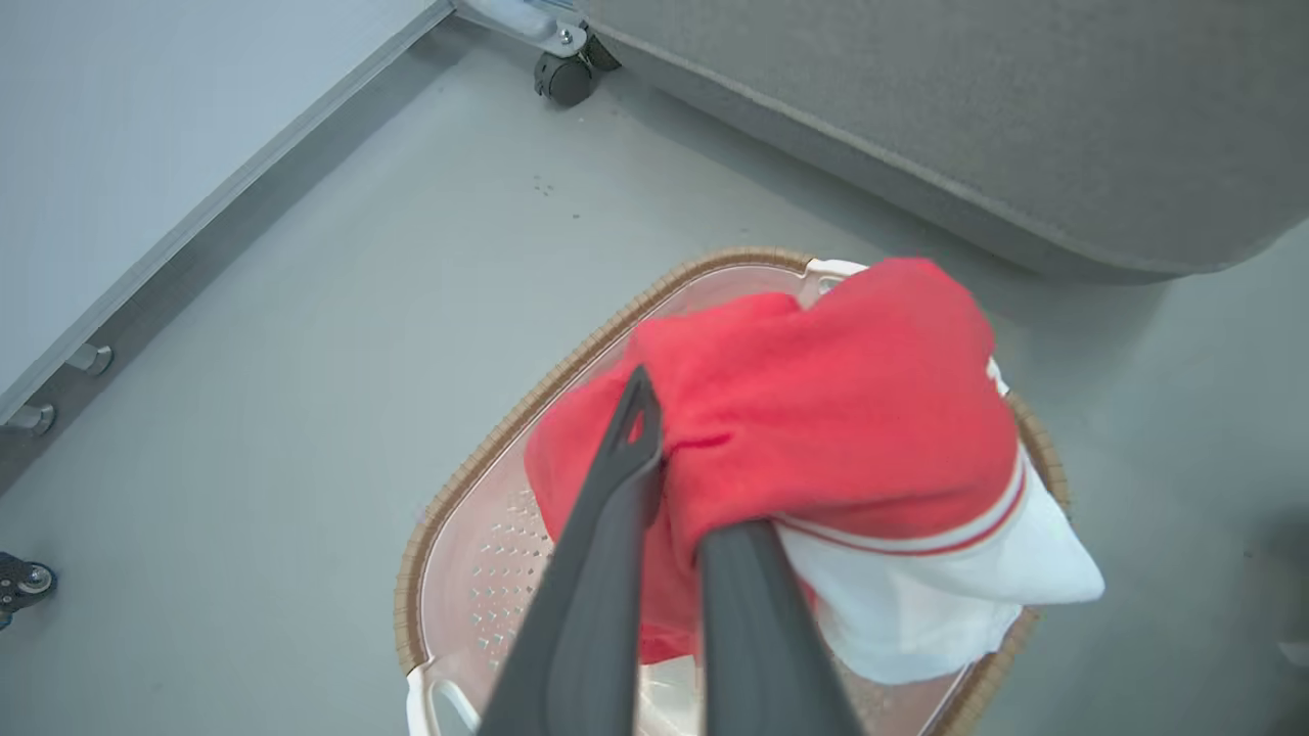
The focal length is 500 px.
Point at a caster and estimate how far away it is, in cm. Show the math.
Pixel: (560, 75)
Endpoints: (534, 77), (591, 84)
Apparent size = sqrt((591 - 534)**2 + (84 - 77)**2) = 57 px
Real size ~ 6.2 cm
Depth = focal length * real size / apparent size = 500 * 6.2 / 57 = 54.4 cm
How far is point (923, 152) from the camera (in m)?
0.32
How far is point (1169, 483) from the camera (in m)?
0.34
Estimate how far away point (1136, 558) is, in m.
0.33
